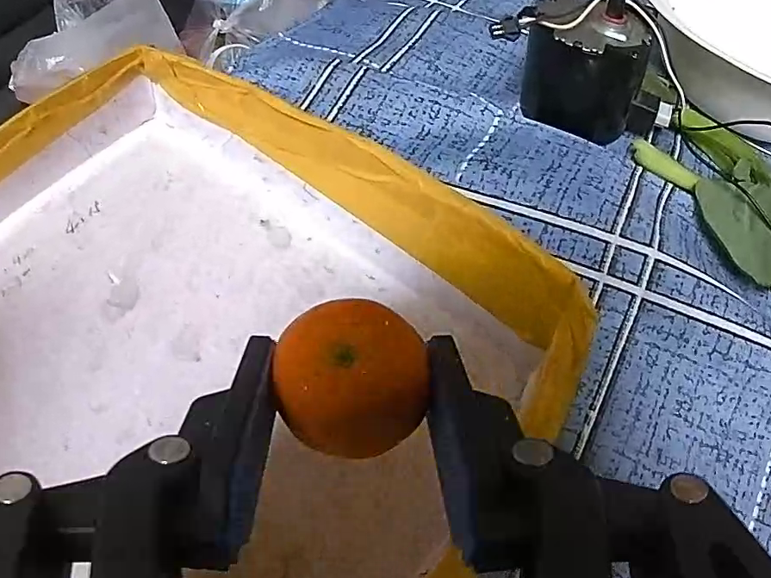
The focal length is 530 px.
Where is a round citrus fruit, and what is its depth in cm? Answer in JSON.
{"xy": [351, 377], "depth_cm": 9.5}
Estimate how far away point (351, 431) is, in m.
0.094
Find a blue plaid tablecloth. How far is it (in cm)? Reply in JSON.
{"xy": [742, 384], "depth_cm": 14.1}
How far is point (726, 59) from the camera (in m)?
0.186
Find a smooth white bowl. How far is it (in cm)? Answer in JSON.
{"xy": [755, 57], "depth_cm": 24.2}
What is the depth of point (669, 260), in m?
0.176
